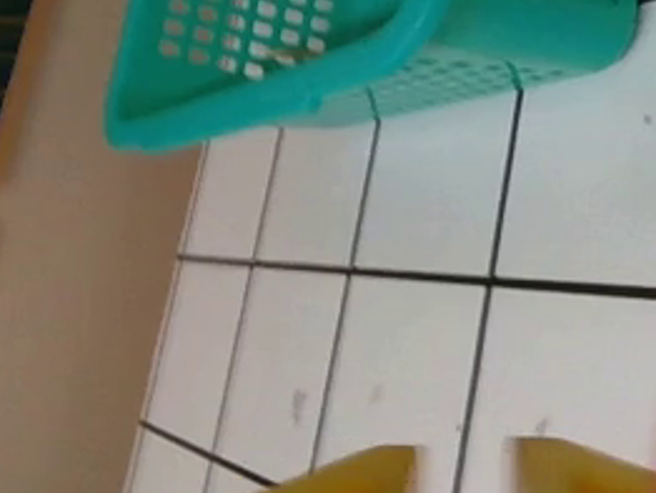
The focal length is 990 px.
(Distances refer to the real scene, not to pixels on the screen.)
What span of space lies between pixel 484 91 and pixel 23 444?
0.42 meters

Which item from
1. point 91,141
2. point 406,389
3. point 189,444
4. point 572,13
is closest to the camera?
point 572,13

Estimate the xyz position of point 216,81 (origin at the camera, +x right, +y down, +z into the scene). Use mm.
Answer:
(-52, -78, 467)

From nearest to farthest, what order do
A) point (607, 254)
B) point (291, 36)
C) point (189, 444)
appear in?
point (607, 254) → point (291, 36) → point (189, 444)

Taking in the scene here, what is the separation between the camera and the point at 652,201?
0.30 meters

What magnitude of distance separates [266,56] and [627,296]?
0.24 m

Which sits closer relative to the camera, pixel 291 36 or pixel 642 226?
pixel 642 226

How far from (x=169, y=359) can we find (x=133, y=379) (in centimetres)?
9.2

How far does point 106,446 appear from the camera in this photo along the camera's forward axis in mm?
682

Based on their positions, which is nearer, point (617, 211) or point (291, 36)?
point (617, 211)

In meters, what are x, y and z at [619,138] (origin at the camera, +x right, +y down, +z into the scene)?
(0.097, -0.035, 0.318)

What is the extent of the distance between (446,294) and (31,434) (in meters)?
0.37

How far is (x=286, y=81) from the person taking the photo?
300 millimetres

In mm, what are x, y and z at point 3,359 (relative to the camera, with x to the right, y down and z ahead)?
(-200, 68, 653)

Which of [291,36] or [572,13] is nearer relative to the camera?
[572,13]

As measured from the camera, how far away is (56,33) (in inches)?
26.04

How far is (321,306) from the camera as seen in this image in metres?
0.47

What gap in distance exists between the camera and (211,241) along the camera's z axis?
591mm

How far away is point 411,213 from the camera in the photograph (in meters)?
0.42

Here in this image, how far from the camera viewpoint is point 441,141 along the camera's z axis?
0.41 m

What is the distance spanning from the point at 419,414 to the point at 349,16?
8.10 inches

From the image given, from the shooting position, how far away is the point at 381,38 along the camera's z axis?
0.25 metres

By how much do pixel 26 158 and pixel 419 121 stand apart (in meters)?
0.33
